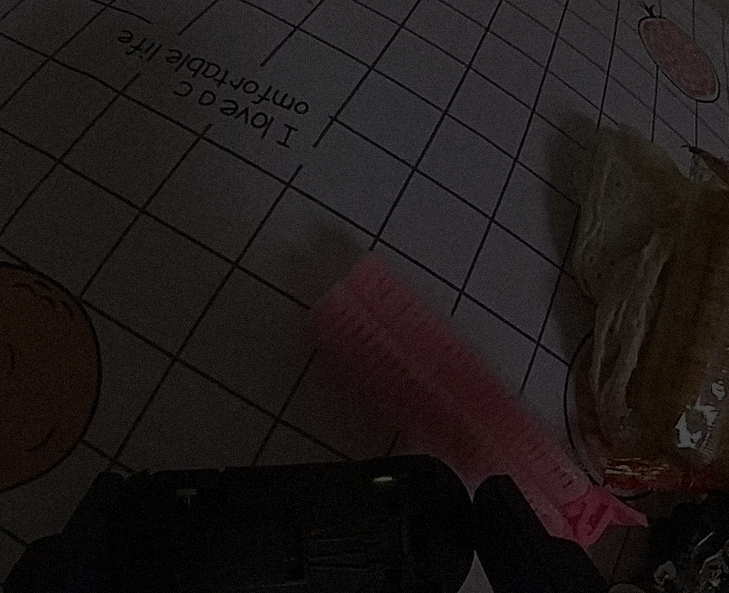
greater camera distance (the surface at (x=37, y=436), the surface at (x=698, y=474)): The surface at (x=698, y=474)
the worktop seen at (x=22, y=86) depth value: 141 mm
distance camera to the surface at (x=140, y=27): 161 mm
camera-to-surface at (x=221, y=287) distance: 142 mm
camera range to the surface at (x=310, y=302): 149 mm
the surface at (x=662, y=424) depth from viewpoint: 141 mm
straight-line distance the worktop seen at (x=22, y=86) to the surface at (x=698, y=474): 232 mm
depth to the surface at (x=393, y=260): 161 mm
